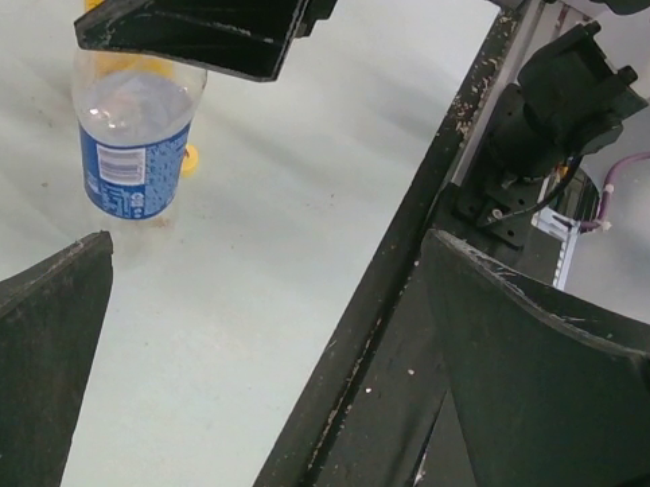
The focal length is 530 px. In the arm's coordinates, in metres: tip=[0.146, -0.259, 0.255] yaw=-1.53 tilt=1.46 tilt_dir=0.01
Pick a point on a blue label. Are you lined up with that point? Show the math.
Blue label: at (129, 180)
Where the gripper would land if lowered straight down: (192, 404)
Gap right in the picture ≈ -0.053 m
Gap up in the picture ≈ 0.094 m
Picture right, in the arm's axes = (cos(yaw), sin(yaw)) = (cos(-1.53), sin(-1.53)) = (0.041, -0.999)
Picture up, in the arm's axes = (-sin(yaw), cos(yaw)) = (0.999, 0.041)
Move = gap right × picture right + gap up × picture up = -0.053 × (0.041, -0.999) + 0.094 × (0.999, 0.041) = (0.092, 0.057) m
New position = tip + move = (0.146, -0.259) + (0.092, 0.057) = (0.238, -0.202) m
Distance to move = √(0.092² + 0.057²) = 0.108 m
Lined up (within 0.02 m)? 0.108 ≥ 0.02, so no
